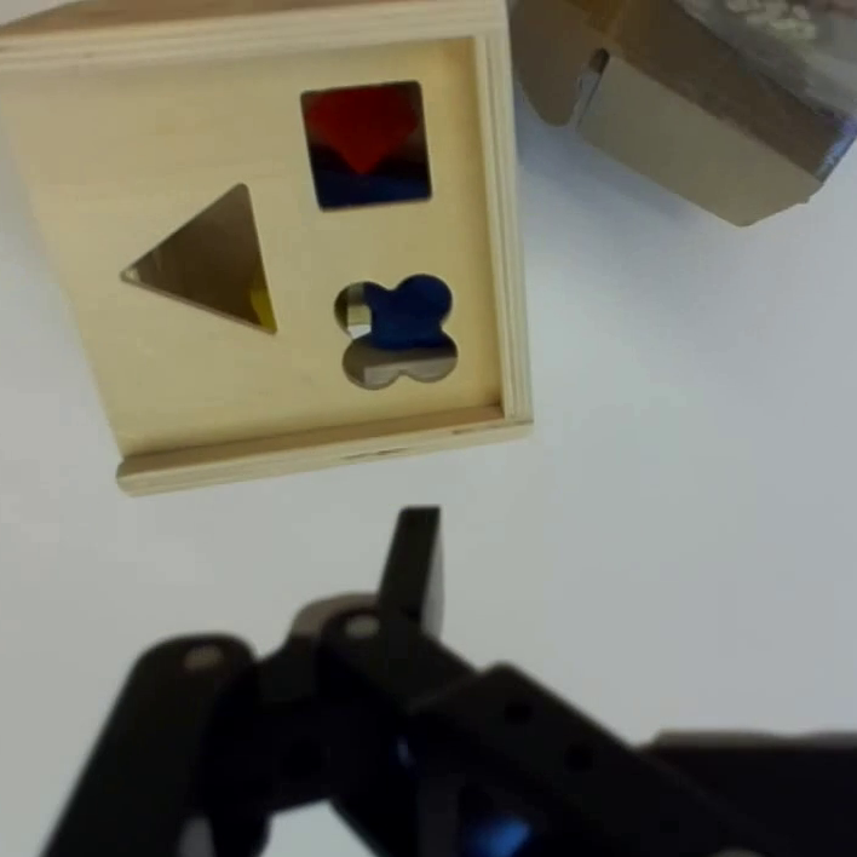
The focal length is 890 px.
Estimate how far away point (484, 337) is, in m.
0.291
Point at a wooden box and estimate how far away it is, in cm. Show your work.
Pixel: (302, 256)
Edges: (48, 252), (516, 212)
Apparent span = √((516 − 48)² + (252 − 212)²) = 470 px
Real span ≈ 13.6 cm
Distance = focal length × real span / apparent span = 890 × 13.6 / 470 = 25.8 cm
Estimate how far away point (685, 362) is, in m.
0.465
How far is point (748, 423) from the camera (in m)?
0.491
